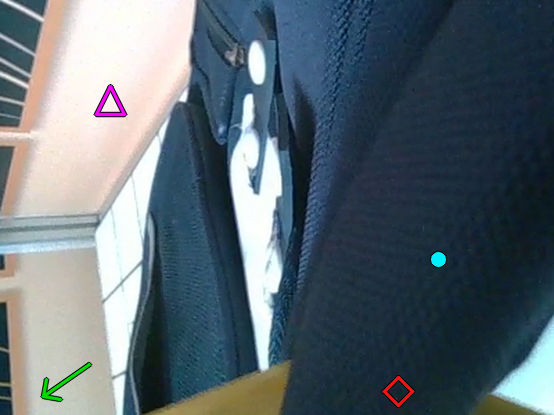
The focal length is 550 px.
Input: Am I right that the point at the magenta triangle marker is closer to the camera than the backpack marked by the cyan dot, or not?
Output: nope
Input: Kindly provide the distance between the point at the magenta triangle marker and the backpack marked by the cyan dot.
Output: 53.2 cm
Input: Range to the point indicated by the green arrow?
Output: 75.2 cm
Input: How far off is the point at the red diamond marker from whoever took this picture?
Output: 5.6 cm
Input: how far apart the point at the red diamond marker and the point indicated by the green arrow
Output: 79.8 cm
